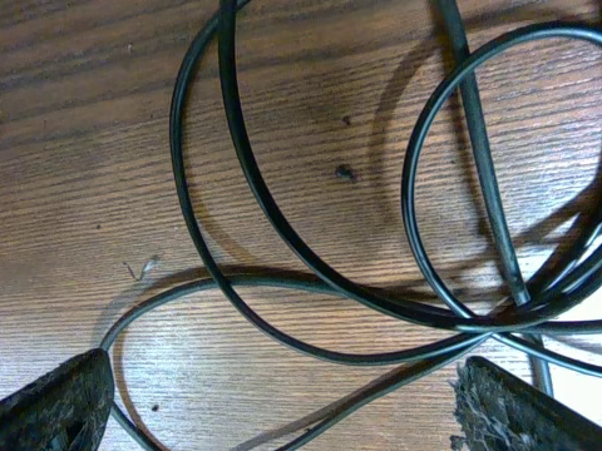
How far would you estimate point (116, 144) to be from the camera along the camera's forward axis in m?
0.135

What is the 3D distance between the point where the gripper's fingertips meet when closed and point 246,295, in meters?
0.055

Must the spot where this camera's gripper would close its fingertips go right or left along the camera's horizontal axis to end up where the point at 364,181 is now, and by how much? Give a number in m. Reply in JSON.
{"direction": "right", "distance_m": 0.022}

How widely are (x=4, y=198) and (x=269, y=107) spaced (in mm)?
114

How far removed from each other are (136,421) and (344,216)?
145mm

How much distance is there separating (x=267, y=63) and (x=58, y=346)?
0.512ft

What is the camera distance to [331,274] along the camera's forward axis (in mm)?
131

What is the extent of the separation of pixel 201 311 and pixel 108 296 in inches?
1.60

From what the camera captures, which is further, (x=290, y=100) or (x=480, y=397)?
(x=290, y=100)

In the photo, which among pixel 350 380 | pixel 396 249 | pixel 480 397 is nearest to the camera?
pixel 480 397

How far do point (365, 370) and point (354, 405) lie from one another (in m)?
0.017

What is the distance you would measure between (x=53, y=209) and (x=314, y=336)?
0.357 ft

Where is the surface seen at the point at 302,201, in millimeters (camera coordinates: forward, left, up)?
(128, -1, 8)

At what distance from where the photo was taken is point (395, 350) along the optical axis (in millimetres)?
142

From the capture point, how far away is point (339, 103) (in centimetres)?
11.5

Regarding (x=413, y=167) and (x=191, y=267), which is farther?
(x=191, y=267)

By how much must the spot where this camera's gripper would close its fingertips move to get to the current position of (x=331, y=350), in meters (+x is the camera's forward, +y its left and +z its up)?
(0.053, -0.014, -0.011)

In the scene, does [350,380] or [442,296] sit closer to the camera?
[442,296]

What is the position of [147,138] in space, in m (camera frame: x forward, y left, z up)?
(0.131, 0.050, 0.028)

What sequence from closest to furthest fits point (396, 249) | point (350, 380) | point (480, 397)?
point (480, 397) → point (396, 249) → point (350, 380)

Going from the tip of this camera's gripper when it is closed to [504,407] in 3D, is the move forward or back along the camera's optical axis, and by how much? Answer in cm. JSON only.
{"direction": "back", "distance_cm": 1.8}

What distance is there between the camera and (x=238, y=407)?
169 mm

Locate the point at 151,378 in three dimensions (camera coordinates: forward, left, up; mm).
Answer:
(174, 65, -67)

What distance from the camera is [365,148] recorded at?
0.118 metres

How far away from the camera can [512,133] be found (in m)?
0.109

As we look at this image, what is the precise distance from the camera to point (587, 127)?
10.4cm

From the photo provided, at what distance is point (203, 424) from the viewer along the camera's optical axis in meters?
0.178
